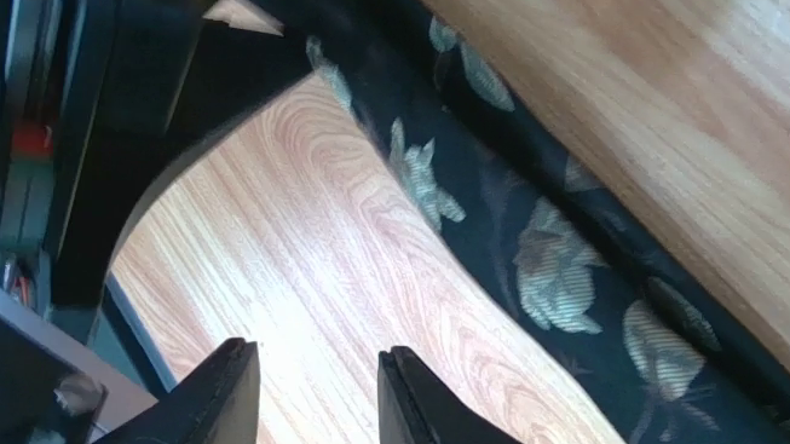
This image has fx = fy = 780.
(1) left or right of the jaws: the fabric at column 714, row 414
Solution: right
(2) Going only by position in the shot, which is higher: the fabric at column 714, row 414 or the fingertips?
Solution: the fingertips
